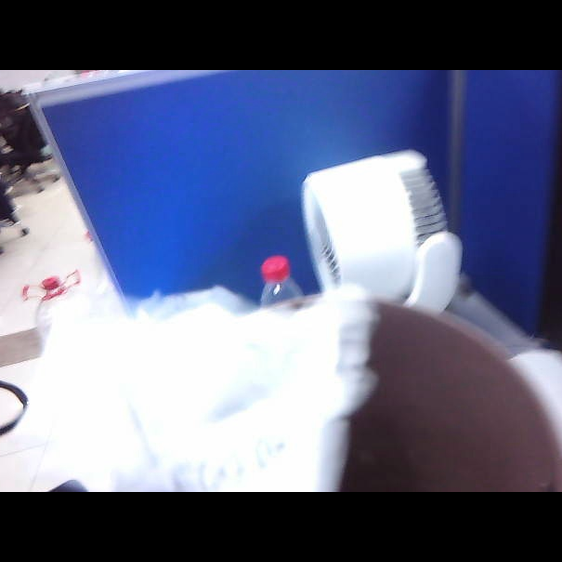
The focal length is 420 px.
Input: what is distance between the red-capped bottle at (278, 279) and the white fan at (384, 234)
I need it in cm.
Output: 14.0 centimetres
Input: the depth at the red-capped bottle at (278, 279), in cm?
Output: 52.5 centimetres
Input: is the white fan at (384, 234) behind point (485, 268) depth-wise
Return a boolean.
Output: false
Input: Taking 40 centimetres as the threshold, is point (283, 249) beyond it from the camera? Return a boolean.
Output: true
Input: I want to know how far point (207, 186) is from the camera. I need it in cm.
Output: 64.9 centimetres
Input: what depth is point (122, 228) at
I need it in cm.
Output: 65.3 centimetres
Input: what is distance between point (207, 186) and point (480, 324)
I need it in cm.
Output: 47.7 centimetres
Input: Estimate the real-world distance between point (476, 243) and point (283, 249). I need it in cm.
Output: 32.1 centimetres
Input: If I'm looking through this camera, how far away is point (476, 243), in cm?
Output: 70.0 centimetres
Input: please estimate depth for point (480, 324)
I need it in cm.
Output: 66.2 centimetres
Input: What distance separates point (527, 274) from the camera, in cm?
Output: 58.6 centimetres
